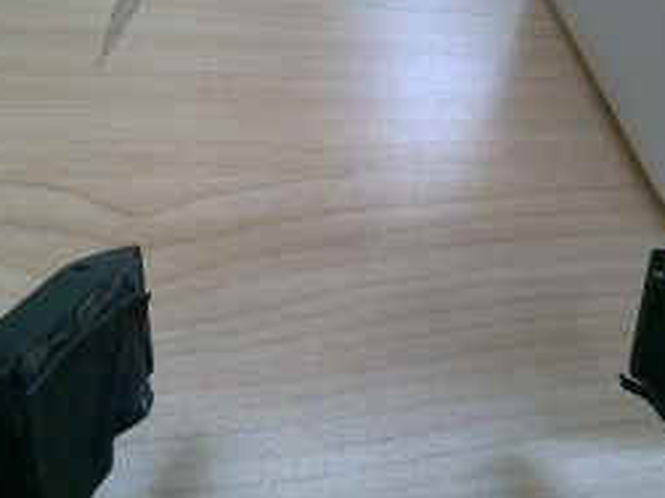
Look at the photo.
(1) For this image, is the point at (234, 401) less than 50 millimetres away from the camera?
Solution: No
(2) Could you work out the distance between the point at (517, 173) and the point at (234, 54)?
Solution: Around 10.1 centimetres
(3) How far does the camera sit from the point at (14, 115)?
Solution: Around 17.0 centimetres
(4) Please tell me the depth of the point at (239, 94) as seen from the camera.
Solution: Around 18.2 centimetres
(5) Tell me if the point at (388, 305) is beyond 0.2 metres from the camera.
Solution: No
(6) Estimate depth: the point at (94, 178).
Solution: Around 15.5 centimetres
